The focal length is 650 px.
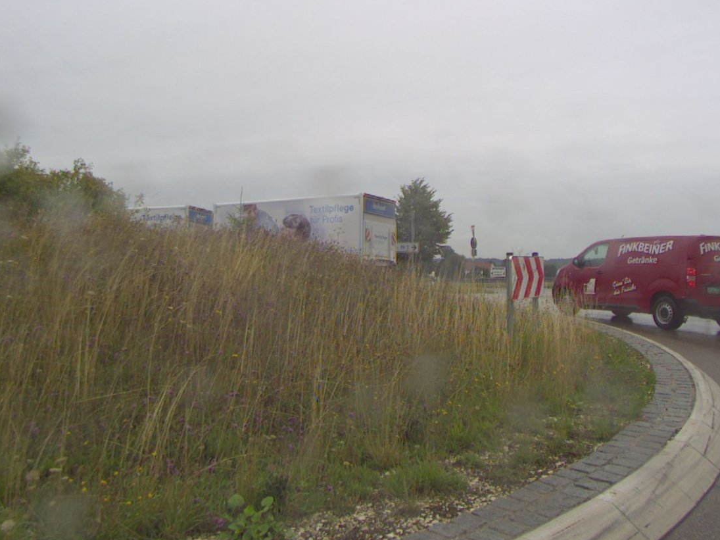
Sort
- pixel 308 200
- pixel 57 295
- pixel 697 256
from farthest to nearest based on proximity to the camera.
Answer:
pixel 308 200 > pixel 697 256 > pixel 57 295

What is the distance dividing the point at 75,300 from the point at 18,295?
567 mm

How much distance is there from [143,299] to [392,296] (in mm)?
3581

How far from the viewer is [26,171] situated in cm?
1149

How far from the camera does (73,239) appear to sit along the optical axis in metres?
6.66

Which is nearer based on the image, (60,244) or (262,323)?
(262,323)

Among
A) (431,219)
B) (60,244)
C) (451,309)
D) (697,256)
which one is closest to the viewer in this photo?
(60,244)

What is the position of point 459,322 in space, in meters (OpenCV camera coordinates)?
(1.18, 0.60, 8.00)

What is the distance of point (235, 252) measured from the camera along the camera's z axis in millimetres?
7960

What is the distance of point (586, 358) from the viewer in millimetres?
6769

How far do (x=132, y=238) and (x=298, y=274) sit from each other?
246cm

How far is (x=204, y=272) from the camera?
7089 mm

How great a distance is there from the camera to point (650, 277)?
46.9ft

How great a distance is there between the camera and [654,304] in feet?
46.9

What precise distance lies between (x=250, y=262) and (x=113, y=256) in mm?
2144

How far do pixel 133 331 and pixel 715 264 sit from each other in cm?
1192

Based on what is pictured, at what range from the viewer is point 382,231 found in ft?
78.8

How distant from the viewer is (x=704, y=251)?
13372 mm

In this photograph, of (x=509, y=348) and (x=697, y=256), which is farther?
(x=697, y=256)

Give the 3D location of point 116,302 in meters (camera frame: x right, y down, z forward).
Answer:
(-2.16, 0.29, 5.62)

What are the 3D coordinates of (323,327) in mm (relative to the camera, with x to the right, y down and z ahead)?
(-401, 582, 6904)

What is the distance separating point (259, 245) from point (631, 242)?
937cm

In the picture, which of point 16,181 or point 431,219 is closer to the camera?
point 16,181
